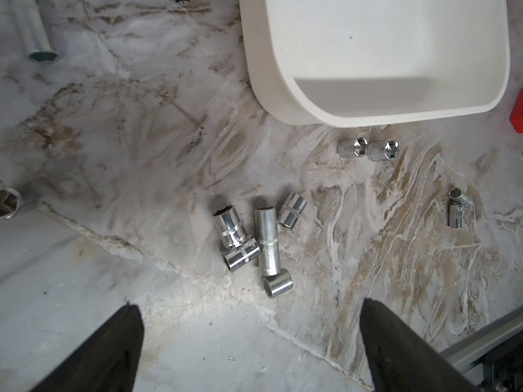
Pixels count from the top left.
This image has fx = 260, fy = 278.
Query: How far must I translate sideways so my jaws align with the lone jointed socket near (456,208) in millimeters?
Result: The side-to-side move that centers the gripper on the lone jointed socket near (456,208) is 230 mm right.
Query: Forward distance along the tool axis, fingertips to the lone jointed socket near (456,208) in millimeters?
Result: The fingertips would draw even with the lone jointed socket near (456,208) after a forward move of 182 mm.
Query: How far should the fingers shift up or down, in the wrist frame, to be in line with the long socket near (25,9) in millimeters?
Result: Looking through the wrist camera, the vertical separation between the gripper's forward line and the long socket near (25,9) is 96 mm up.
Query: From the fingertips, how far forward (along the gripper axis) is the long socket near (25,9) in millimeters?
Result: Along where the gripper points, the separation between its tips and the long socket near (25,9) is 105 mm.
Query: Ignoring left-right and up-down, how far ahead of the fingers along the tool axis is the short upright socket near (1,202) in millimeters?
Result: The forward distance from the fingertips along the gripper's axis to the short upright socket near (1,202) is 47 mm.
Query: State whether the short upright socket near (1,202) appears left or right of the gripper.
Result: From the hand's current position, the short upright socket near (1,202) is to the left.
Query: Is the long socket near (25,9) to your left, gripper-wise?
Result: Yes.
